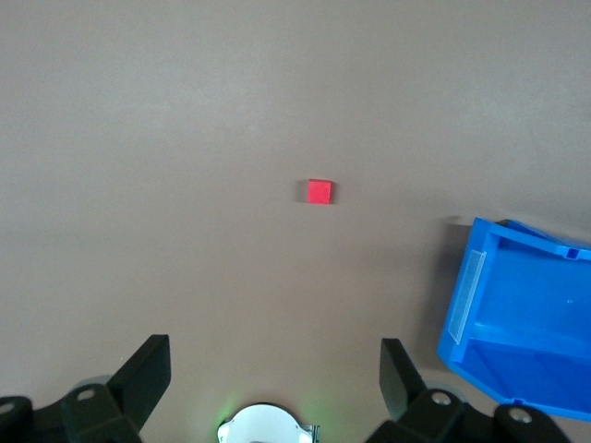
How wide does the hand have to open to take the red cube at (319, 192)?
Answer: 3.6 centimeters
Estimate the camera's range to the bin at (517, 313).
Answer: 61.7 centimeters
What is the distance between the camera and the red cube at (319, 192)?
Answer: 56.4 centimeters
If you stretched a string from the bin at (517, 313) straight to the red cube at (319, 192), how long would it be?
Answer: 40.8 centimeters
